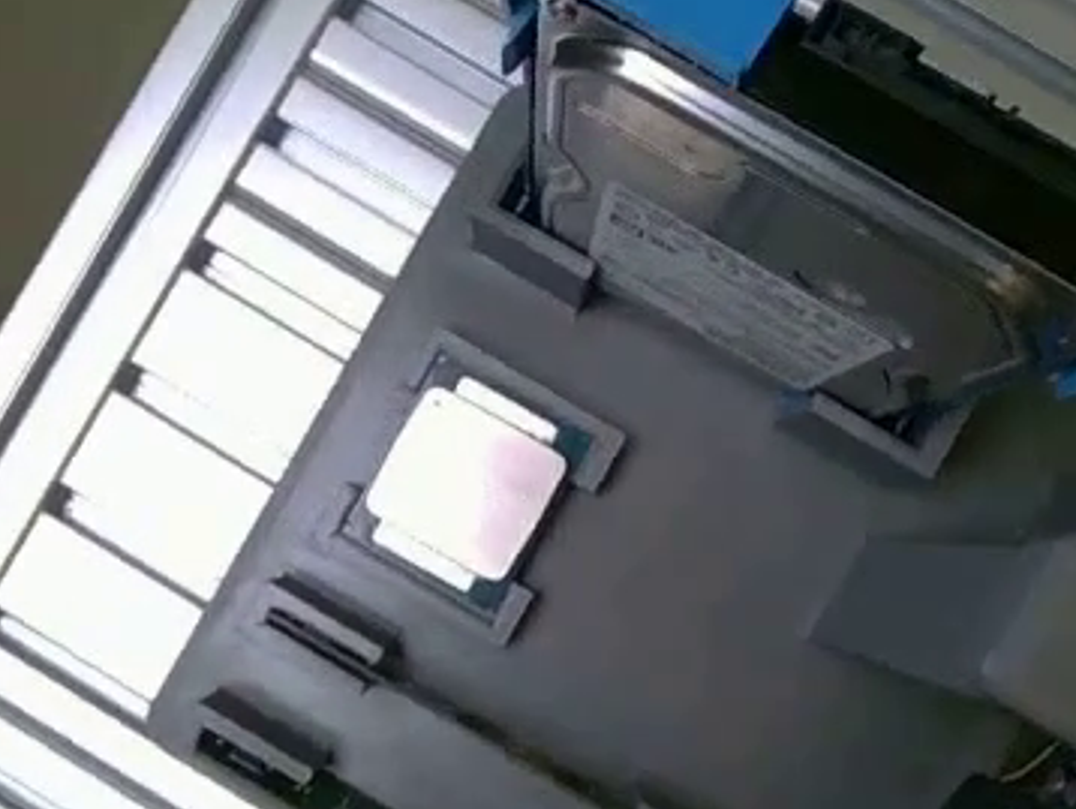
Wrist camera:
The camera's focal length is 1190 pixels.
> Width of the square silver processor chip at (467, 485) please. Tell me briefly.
Around 4.2 centimetres, I'd say.
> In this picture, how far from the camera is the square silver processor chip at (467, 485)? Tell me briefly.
Approximately 30.2 centimetres.
